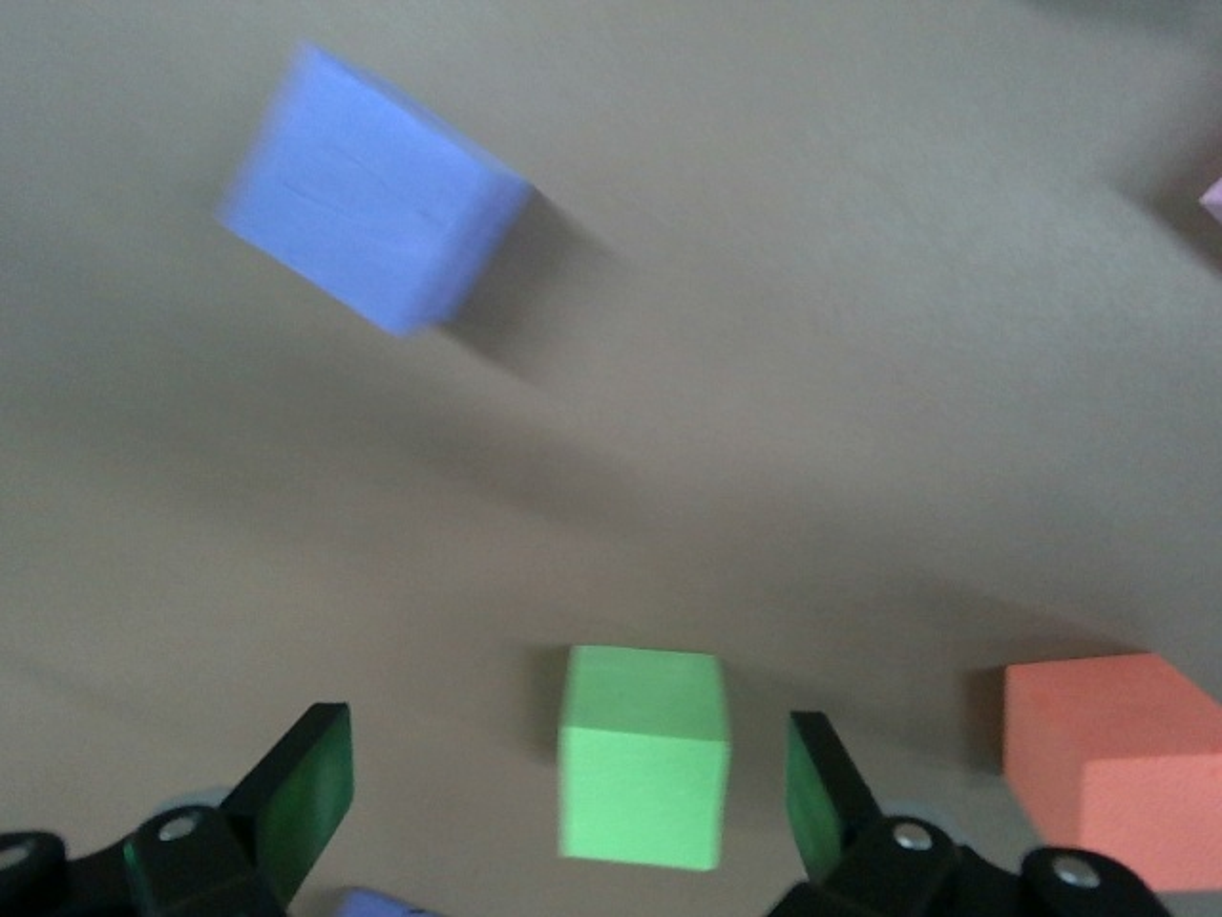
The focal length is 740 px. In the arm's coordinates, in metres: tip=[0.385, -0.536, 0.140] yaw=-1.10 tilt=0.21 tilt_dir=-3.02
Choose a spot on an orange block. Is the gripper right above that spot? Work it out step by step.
Orange block: at (1114, 740)
Where the gripper would land: (616, 520)
Error right in the picture ≈ 0.177 m
Error up in the picture ≈ -0.063 m
Picture right, in the arm's axes = (cos(yaw), sin(yaw)) = (cos(-1.10), sin(-1.10)) = (0.454, -0.891)
Picture up, in the arm's axes = (-sin(yaw), cos(yaw)) = (0.891, 0.454)
Move = error right · picture right + error up · picture up = 0.177 · (0.454, -0.891) + (-0.063) · (0.891, 0.454) = (0.024, -0.186) m
Goal = tip + move = (0.385, -0.536) + (0.024, -0.186) = (0.409, -0.722) m
Distance to move = √(0.024² + (-0.186)²) = 0.188 m
Lined up (within 0.02 m)? 0.188 ≥ 0.02, so no
